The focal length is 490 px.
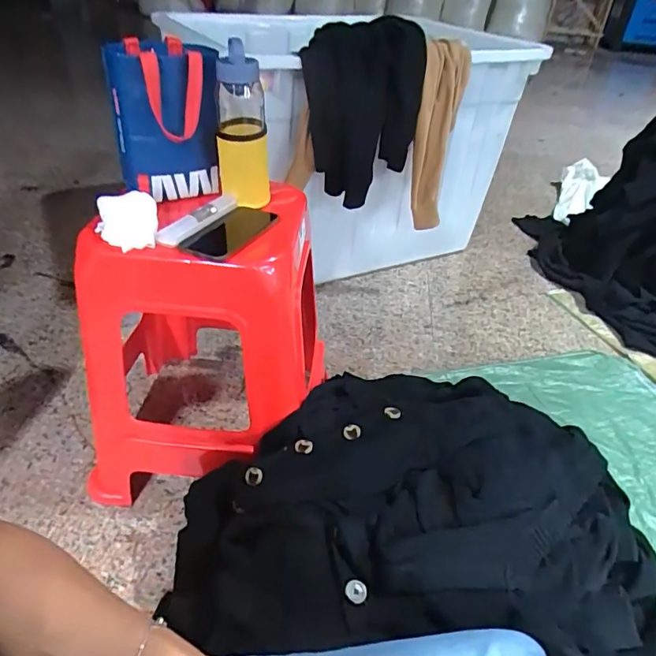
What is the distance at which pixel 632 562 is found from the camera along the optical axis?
0.718 m

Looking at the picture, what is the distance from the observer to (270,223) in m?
0.754

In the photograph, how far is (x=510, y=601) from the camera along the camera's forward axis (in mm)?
632

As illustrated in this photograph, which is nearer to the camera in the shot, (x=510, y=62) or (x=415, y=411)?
(x=415, y=411)

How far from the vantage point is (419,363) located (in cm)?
124.2

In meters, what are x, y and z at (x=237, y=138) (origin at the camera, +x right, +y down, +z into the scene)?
(-0.128, -0.269, 0.700)

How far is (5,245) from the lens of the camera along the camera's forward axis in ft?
4.669

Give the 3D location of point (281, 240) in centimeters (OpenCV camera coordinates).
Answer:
(-6.6, -12.5, 70.6)

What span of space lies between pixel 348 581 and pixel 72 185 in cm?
166.1

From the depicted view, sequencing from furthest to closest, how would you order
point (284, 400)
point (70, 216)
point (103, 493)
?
point (70, 216) → point (103, 493) → point (284, 400)

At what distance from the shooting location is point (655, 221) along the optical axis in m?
1.333

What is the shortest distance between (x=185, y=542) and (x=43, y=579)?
43.7cm

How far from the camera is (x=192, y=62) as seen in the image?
650 millimetres

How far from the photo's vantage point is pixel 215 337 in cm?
122.9

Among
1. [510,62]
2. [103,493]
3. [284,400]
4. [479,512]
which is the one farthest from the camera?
[510,62]

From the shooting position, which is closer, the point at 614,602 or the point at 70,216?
the point at 614,602

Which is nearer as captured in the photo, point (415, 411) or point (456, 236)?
point (415, 411)

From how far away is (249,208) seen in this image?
753 mm

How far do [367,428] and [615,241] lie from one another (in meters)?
1.048

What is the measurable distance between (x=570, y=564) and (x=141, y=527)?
68.3 cm

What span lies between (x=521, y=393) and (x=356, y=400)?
502 mm

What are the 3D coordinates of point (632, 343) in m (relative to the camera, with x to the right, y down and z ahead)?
(0.804, 0.041, 1.303)

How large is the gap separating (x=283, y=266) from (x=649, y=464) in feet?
2.807
